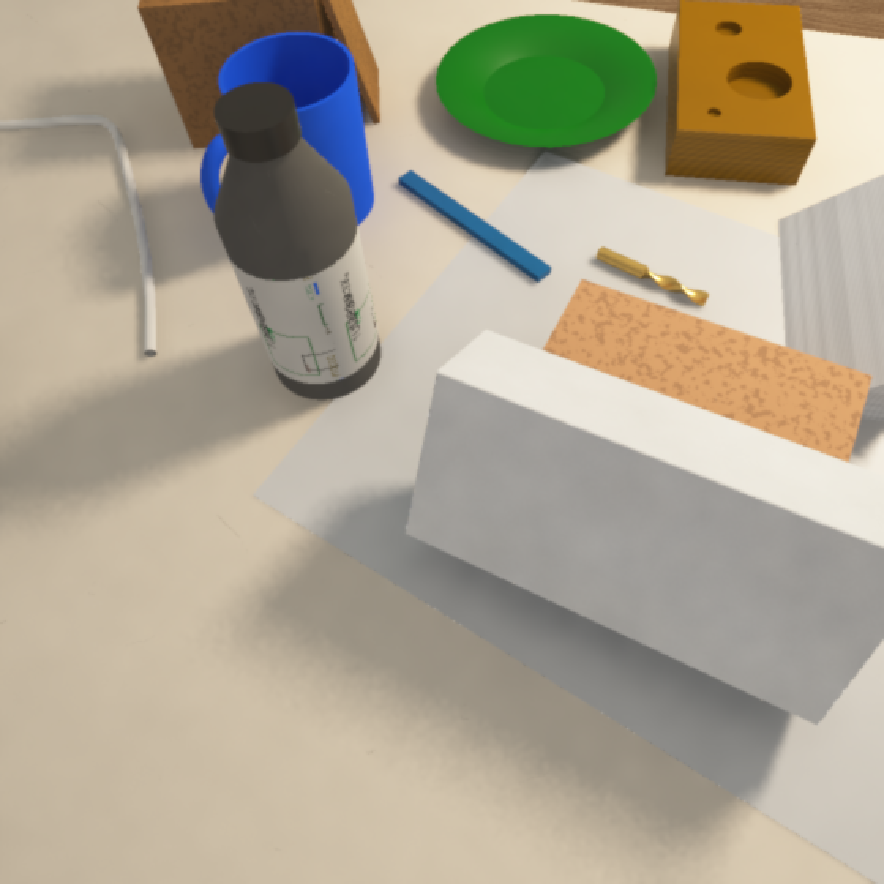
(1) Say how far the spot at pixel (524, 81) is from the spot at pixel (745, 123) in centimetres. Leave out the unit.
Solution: 15.9
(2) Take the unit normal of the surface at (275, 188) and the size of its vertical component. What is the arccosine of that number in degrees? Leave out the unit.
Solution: 61
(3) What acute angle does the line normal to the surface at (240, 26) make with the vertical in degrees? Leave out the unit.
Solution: 90
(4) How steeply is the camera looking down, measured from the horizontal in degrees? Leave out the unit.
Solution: 59
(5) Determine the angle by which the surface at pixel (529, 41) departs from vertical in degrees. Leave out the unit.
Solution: 66
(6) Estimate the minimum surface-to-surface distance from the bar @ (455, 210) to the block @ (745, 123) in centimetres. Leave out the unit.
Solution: 11.2
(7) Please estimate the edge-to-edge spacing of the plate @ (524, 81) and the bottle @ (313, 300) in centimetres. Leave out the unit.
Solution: 15.4
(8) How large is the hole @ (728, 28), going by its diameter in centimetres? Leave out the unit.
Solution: 1.7
